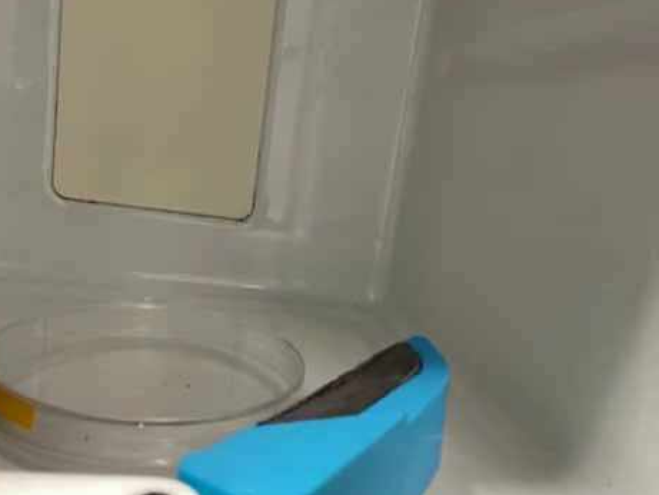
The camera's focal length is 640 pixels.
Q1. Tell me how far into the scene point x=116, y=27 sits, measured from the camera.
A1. roughly 289 mm

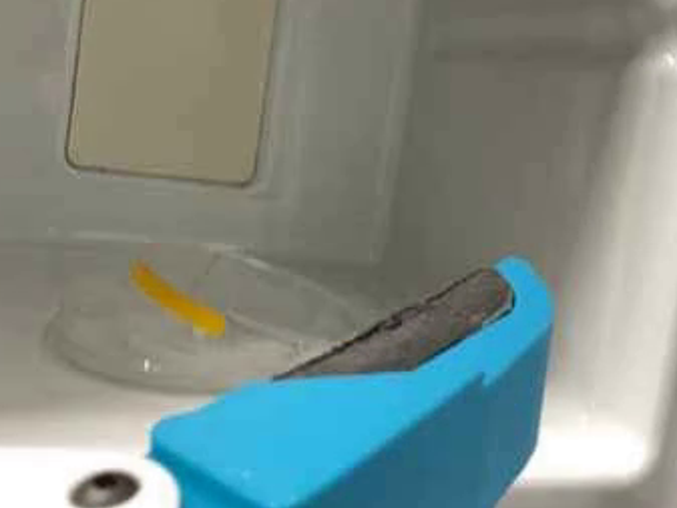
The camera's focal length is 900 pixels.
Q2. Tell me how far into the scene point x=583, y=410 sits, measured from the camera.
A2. roughly 310 mm

